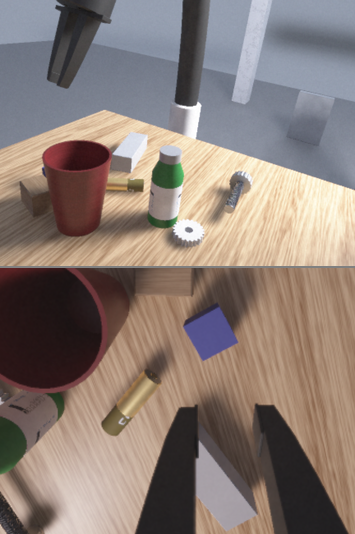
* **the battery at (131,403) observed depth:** 11 inches
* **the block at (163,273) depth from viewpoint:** 9 inches
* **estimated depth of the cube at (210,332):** 9 inches
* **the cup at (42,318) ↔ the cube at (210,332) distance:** 5 inches
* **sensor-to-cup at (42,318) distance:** 9 inches
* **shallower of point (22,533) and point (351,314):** Point (351,314)
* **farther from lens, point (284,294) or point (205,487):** Point (205,487)
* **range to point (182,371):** 11 inches
